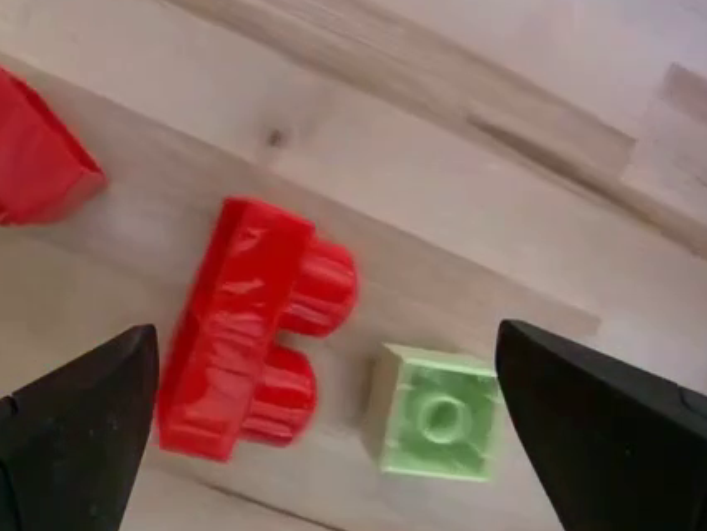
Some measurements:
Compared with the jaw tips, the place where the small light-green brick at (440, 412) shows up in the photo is lower.
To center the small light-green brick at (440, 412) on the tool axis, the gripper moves 3.2 centimetres to the right and 3.8 centimetres down.
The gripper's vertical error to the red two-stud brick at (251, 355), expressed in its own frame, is 1.2 centimetres down.
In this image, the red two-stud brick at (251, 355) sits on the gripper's left.
